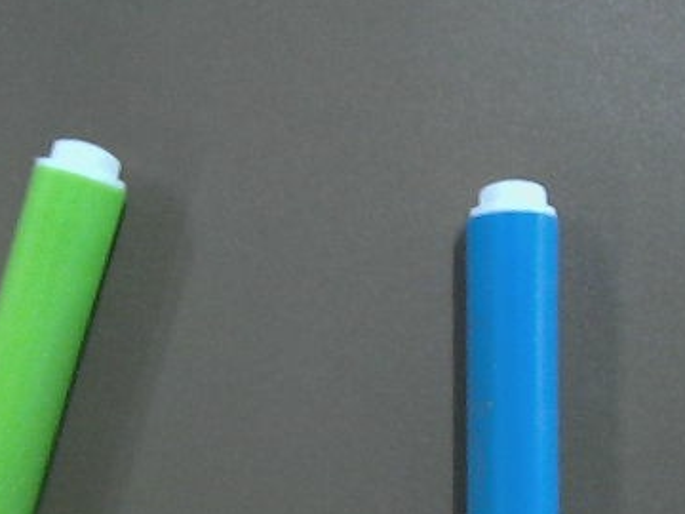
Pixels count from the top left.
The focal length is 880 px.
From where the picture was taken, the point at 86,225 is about 15.4 cm away.
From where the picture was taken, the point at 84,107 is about 17.0 cm away.
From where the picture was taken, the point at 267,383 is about 16.0 cm away.
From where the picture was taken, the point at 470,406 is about 14.7 cm away.
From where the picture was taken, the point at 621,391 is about 15.2 cm away.
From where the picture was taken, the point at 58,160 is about 15.4 cm away.
